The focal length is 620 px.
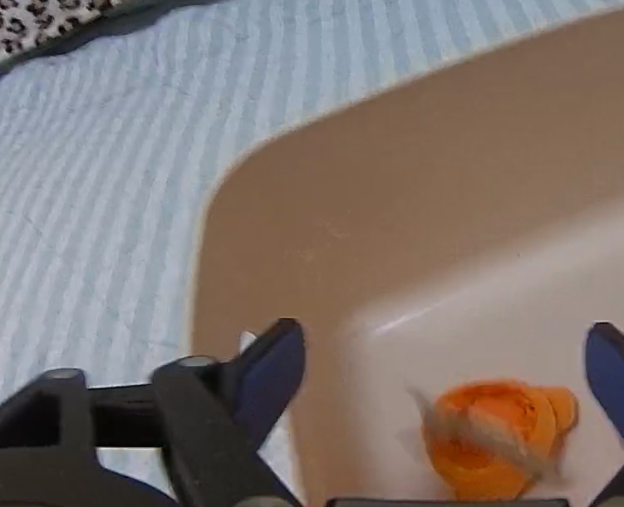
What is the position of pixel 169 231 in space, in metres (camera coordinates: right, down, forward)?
(-0.095, -0.013, 0.403)

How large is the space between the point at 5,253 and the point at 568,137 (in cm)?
41.2

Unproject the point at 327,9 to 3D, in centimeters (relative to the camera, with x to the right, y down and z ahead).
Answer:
(0.9, -22.1, 53.8)

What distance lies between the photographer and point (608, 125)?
25.2 centimetres

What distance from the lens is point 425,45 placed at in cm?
46.1

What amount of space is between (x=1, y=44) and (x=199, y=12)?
0.916 ft

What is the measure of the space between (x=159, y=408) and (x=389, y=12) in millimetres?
489

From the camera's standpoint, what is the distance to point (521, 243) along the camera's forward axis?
0.290 metres

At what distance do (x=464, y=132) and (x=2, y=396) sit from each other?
0.319 metres

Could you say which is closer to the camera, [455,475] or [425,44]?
[455,475]

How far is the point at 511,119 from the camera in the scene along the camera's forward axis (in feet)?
0.812

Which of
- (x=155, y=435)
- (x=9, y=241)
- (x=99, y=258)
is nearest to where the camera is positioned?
(x=155, y=435)

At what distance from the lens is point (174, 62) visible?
562mm

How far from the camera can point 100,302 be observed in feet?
1.245

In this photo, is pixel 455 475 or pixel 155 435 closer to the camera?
pixel 155 435

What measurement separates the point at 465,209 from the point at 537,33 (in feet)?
0.284

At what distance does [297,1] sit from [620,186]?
39.2 centimetres

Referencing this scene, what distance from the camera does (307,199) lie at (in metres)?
0.258

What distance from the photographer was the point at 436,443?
22.8 centimetres

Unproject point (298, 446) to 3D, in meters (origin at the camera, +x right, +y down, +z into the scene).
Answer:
(-0.007, 0.070, 0.220)

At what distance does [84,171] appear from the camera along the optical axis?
49.2 centimetres

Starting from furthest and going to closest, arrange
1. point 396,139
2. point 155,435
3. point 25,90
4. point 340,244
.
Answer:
point 25,90 > point 340,244 > point 396,139 > point 155,435
